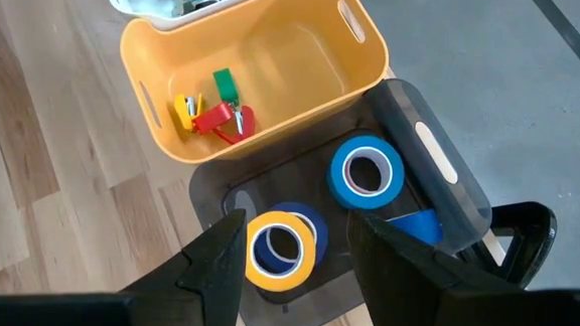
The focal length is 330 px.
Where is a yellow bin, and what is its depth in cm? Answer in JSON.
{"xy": [275, 53], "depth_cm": 35.3}
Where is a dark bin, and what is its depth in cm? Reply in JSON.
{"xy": [437, 165], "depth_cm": 27.1}
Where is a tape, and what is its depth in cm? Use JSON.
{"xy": [278, 248], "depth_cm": 28.5}
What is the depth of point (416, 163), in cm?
29.6
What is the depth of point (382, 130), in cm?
32.4
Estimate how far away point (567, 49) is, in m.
1.35
